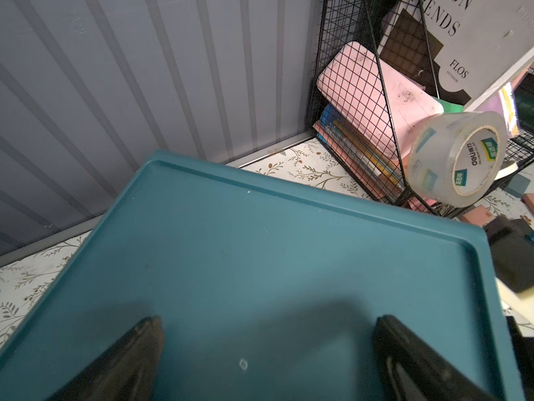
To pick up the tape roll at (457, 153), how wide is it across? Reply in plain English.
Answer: 0.117 metres or so.
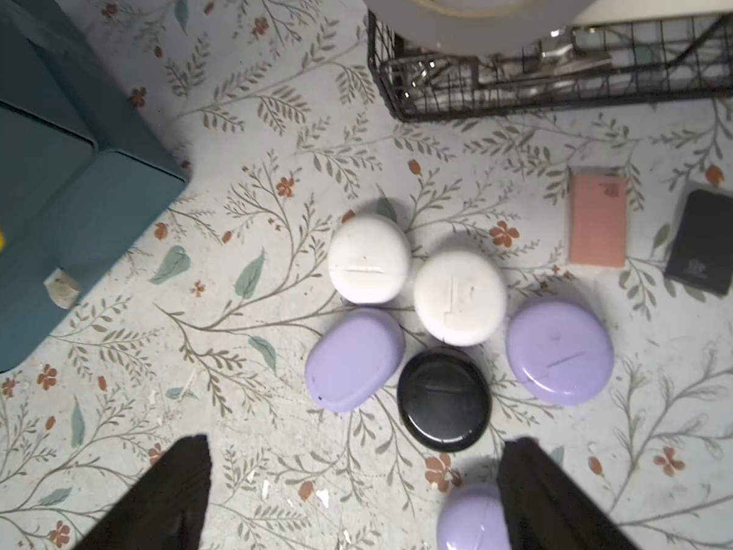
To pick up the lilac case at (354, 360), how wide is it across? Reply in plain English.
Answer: 0.039 metres or so.
